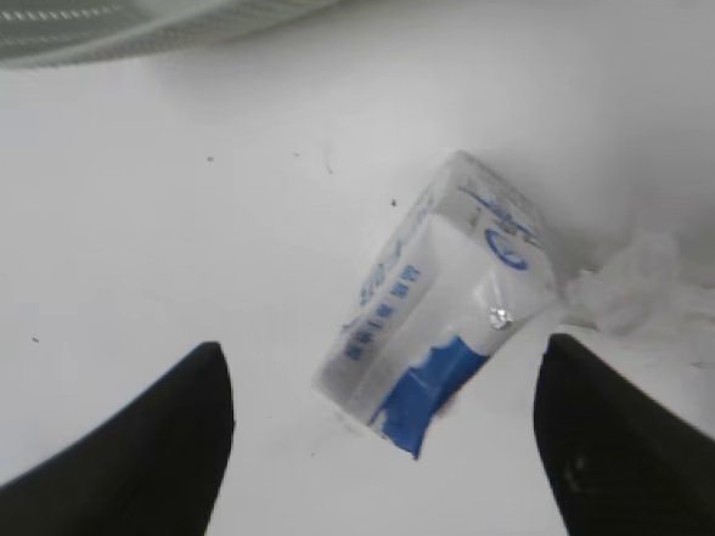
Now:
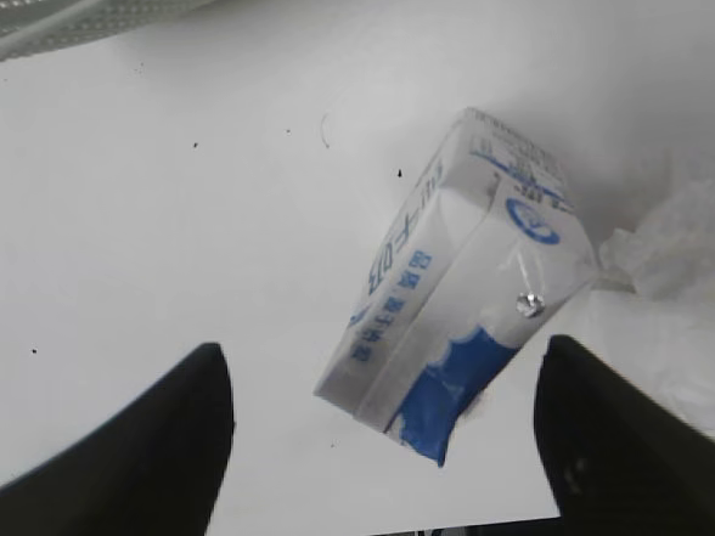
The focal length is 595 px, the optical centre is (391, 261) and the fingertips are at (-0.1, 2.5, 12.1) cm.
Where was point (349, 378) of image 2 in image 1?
[342, 374]
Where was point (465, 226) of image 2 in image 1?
[449, 248]
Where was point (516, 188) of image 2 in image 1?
[494, 222]
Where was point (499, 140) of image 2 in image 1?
[483, 181]
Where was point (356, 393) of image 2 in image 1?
[347, 387]
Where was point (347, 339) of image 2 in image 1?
[341, 341]
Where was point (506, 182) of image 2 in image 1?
[486, 216]
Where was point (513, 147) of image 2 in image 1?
[495, 188]
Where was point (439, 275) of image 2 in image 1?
[425, 288]
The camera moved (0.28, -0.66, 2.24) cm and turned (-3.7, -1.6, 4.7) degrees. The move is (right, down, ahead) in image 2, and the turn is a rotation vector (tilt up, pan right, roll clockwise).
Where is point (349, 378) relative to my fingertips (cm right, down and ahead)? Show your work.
Match in image 1: (342, 374)
Lens distortion: small
With the camera's turn undone = (342, 374) rotated by (3.7, 1.6, -4.7) degrees = (367, 337)
Shift in y = 337 - 378 = -41 px
Pixels from centre = 337 - 261 = 76 px
Depth = (focal length * move down - pixels from centre * move ahead) / shift = (595 * (-0.66) - 76 * 2.24) / (-41) = (-392.7 - 170.24) / (-41) = -562.94 / (-41) = 13.7 cm
Right of the camera = (x - centre x) * depth / focal length = (349 - 391) * 13.7 / 595 = -1.0 cm
Down from the camera = (y - centre y) * depth / focal length = (378 - 261) * 13.7 / 595 = 2.7 cm
From the fingertips = (right, down, depth) - fingertips = (-1.0, 2.7, 13.7) - (-0.1, 2.5, 12.1) = (-0.9, 0.2, 1.6) cm
Would the fingertips close on that exact spot? maybe
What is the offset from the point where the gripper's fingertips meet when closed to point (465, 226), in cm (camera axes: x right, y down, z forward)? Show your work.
Match in image 1: (449, 248)
Lens distortion: small
With the camera's turn undone = (449, 248) rotated by (3.7, 1.6, -4.7) degrees = (463, 204)
Shift in y = 204 - 226 = -22 px
Pixels from centre = 204 - 261 = -57 px
Depth = (focal length * move down - pixels from centre * move ahead) / shift = (595 * (-0.66) - (-57) * 2.24) / (-22) = (-392.7 - (-127.68)) / (-22) = -265.02 / (-22) = 12.0 cm
Right of the camera = (x - centre x) * depth / focal length = (465 - 391) * 12.0 / 595 = 1.5 cm
Down from the camera = (y - centre y) * depth / focal length = (226 - 261) * 12.0 / 595 = -0.7 cm
From the fingertips = (right, down, depth) - fingertips = (1.5, -0.7, 12.0) - (-0.1, 2.5, 12.1) = (1.6, -3.2, -0.1) cm
Would the fingertips close on that exact spot? no
